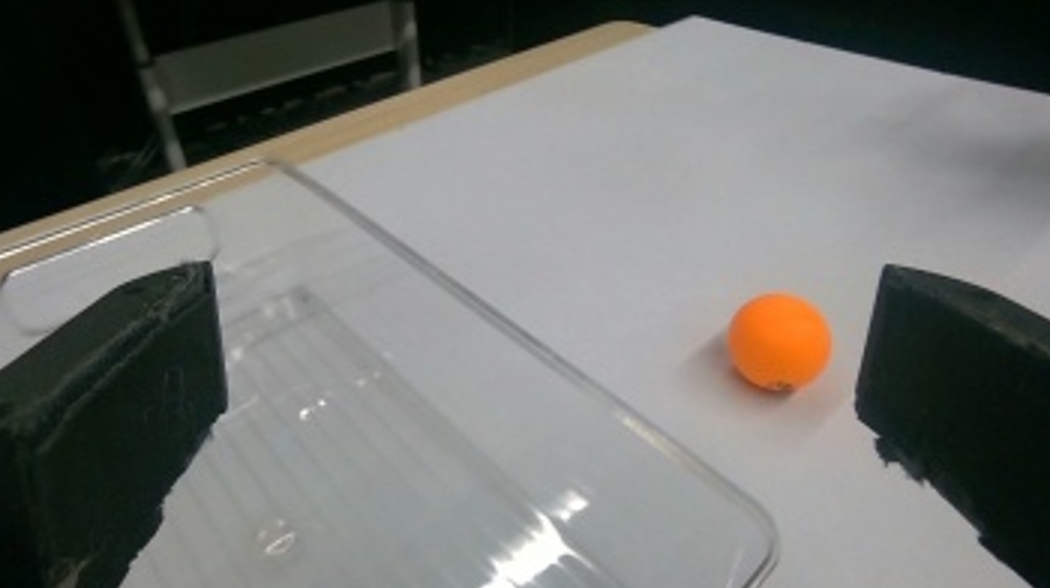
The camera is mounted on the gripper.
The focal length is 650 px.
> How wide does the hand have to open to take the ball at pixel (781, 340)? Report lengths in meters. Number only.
0.039
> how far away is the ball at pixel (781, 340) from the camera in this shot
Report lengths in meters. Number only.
0.260
